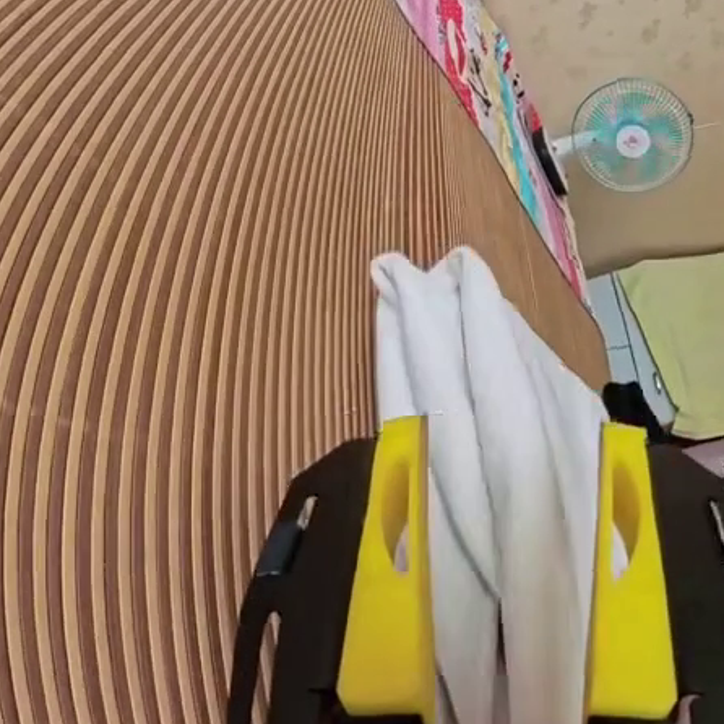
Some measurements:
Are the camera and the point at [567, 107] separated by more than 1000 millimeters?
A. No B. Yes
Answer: B
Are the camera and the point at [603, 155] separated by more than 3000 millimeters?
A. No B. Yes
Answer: A
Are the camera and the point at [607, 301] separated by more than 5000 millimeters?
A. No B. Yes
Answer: A
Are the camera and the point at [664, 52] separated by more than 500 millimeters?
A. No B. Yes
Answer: B
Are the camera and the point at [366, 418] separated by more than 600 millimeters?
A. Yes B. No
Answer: B
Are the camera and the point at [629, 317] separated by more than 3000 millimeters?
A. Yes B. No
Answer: B
